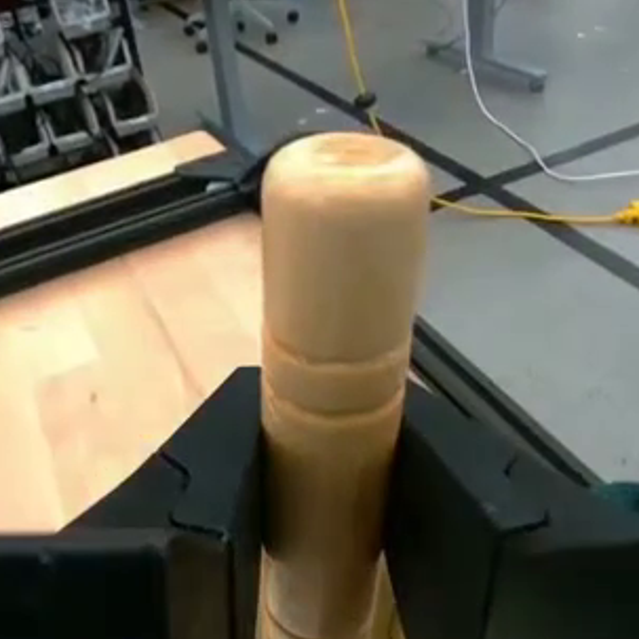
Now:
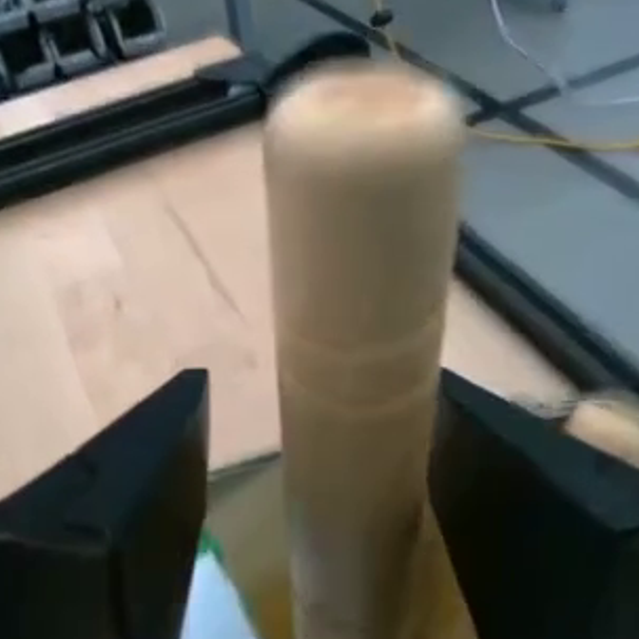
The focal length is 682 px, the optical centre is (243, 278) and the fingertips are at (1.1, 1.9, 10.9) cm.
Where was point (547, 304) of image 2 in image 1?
[487, 390]
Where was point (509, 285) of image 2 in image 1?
[455, 375]
